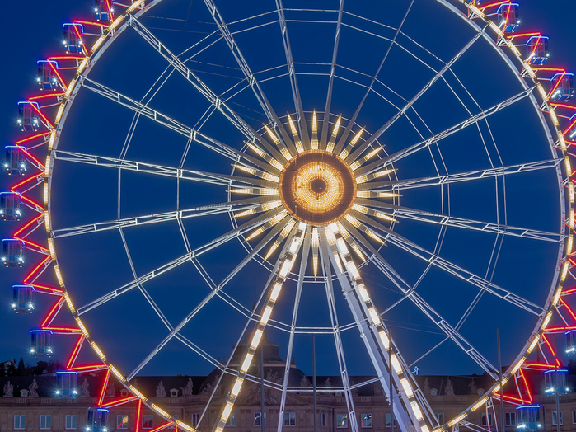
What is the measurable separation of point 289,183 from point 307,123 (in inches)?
86.3

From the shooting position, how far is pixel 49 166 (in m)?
38.9

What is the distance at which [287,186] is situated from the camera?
39587 millimetres

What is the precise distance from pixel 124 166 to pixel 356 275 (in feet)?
29.6

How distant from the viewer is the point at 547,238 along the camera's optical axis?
41.0 meters

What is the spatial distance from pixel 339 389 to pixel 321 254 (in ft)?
16.9

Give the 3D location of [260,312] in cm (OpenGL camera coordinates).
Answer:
(-97, -341, -4078)

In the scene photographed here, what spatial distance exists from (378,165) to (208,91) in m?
6.47

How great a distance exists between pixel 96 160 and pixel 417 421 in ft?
50.4

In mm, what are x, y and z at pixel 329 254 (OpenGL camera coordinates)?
(1472, -1370, -41019)

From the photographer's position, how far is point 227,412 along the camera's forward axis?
4227cm

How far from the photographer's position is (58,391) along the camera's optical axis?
38.7 meters

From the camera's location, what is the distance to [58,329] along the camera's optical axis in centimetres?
3850

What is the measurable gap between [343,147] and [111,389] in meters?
13.2

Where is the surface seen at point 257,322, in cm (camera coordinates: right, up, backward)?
(-108, -380, -4080)

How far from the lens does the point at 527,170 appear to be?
41257 mm

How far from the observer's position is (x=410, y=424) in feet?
146

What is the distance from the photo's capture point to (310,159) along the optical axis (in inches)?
1560
